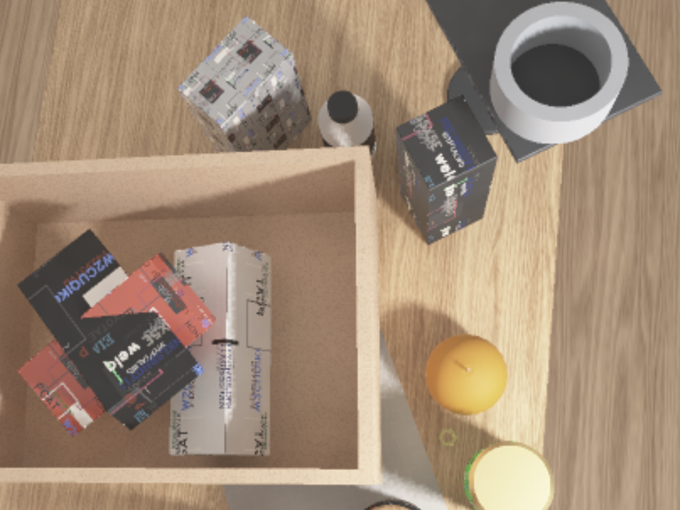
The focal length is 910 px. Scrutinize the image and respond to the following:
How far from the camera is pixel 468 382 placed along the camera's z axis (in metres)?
0.877

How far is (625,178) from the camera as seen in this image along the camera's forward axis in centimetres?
190.0

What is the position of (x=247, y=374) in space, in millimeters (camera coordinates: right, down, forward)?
(-92, 118, 899)

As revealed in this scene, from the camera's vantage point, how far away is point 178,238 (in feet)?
3.307

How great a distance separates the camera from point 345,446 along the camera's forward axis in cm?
94.0

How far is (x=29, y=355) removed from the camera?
0.991 metres

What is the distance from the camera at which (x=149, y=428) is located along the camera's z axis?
0.961 m

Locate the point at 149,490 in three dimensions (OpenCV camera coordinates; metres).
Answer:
(-0.201, 0.249, 0.948)

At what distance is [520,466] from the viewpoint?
0.818 meters

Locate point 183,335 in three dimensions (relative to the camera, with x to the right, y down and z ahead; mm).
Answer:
(-148, 75, 852)

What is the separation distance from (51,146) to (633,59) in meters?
0.640

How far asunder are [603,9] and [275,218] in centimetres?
39.7

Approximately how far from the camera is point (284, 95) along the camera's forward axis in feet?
3.018

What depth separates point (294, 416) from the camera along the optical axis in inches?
37.45

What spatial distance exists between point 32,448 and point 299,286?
1.112ft

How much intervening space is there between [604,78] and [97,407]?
0.545 meters
